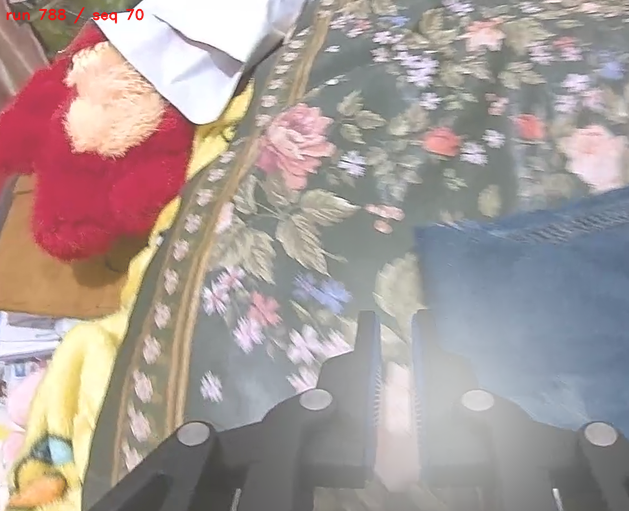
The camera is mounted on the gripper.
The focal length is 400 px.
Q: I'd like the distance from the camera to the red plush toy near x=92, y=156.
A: 0.302 m.
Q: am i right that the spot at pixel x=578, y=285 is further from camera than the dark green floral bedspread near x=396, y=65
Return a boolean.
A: False
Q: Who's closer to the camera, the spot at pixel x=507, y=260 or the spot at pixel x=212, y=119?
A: The spot at pixel x=507, y=260.
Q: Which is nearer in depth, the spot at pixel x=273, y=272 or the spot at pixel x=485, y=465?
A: The spot at pixel x=485, y=465.
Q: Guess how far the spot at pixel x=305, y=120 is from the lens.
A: 0.228 m.
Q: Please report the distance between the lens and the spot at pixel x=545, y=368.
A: 0.158 m.
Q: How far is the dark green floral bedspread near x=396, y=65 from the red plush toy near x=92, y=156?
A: 0.261 m.
